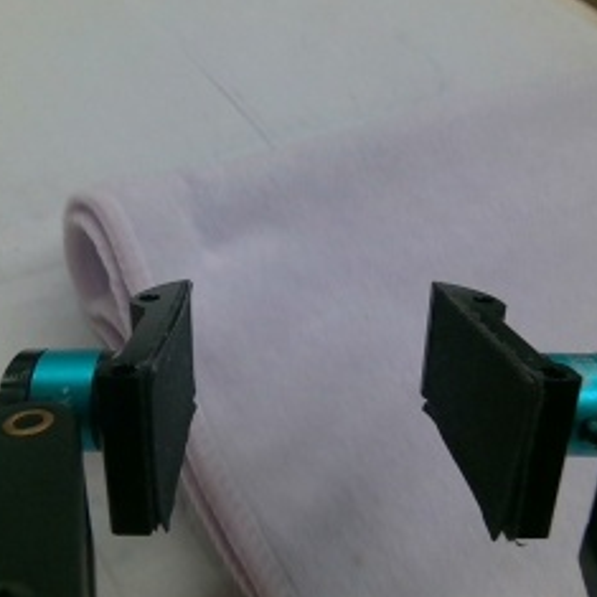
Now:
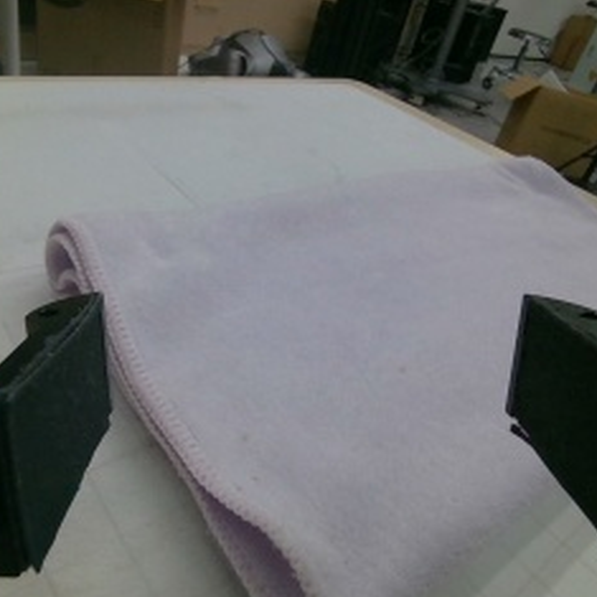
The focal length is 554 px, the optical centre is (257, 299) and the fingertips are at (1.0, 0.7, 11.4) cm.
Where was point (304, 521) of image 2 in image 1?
out of view
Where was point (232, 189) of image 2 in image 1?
[308, 105]
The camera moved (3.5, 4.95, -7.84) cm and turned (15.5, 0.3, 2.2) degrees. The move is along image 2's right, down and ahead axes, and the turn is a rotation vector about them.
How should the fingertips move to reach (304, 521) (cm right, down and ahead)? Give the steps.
In image 1: out of view, so can't triangulate
Depth by eye: about 16.3 cm
Right of the camera = (x - centre x) * depth / focal length = (304 - 257) * 16.3 / 554 = 1.4 cm
Down from the camera = (y - centre y) * depth / focal length = (521 - 299) * 16.3 / 554 = 6.5 cm
Offset = (right, down, depth) - fingertips = (1.4, 6.5, 16.3) - (1.0, 0.7, 11.4) = (0.4, 5.8, 4.9) cm
Between the fingers? no
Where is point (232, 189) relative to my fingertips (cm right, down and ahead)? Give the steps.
In image 1: (308, 105)
Lens distortion: small
Without the rotation = (308, 105) rotated by (-15.5, -0.3, -2.2) degrees = (298, 261)
Parallax in y = 261 - 189 = 72 px
Pixels from centre = 261 - 299 = -38 px
Depth = (focal length * move down - pixels from centre * move ahead) / parallax = (554 * 4.95 - (-38) * (-7.84)) / 72 = (2742.3 - 297.92) / 72 = 2444.38 / 72 = 33.9 cm
Right of the camera = (x - centre x) * depth / focal length = (232 - 257) * 33.9 / 554 = -1.5 cm
Down from the camera = (y - centre y) * depth / focal length = (189 - 299) * 33.9 / 554 = -6.7 cm
Offset = (right, down, depth) - fingertips = (-1.5, -6.7, 33.9) - (1.0, 0.7, 11.4) = (-2.5, -7.4, 22.5) cm
Between the fingers? no
